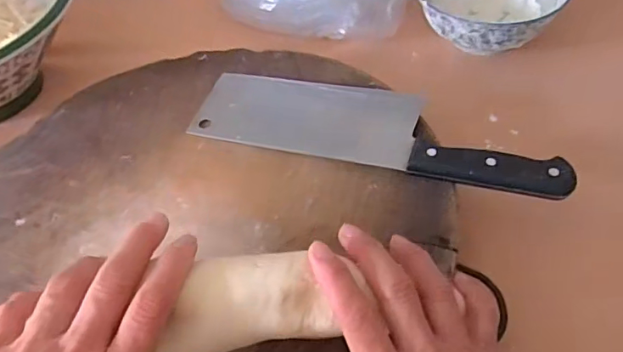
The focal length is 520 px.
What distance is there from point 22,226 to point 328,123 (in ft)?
0.770

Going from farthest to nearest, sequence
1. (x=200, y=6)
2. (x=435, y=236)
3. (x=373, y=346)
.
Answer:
(x=200, y=6) → (x=435, y=236) → (x=373, y=346)

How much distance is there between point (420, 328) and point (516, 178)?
14.6cm

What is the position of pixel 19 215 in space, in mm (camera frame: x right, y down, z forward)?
(-211, 29, 393)

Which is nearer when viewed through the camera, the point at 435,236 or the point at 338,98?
the point at 435,236

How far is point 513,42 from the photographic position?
0.476m

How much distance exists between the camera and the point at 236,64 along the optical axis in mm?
480

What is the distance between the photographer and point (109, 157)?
0.423 meters

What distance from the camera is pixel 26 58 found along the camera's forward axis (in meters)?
0.461

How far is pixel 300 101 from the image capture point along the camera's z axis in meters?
0.435

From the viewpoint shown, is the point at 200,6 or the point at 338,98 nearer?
the point at 338,98

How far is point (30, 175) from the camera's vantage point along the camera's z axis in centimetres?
42.0

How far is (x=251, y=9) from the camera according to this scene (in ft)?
1.810

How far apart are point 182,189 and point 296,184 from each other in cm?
8.4

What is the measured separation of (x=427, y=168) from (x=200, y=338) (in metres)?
0.189

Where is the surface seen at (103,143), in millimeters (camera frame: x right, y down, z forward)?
(-167, -26, 433)

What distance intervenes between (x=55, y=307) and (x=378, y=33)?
0.403m

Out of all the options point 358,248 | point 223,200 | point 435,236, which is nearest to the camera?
point 358,248

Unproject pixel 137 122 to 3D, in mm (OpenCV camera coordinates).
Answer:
(-145, -44, 448)

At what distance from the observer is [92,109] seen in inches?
18.36

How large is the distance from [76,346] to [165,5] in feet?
1.834

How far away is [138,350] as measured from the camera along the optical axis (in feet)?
0.818

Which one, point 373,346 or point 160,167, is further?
point 160,167
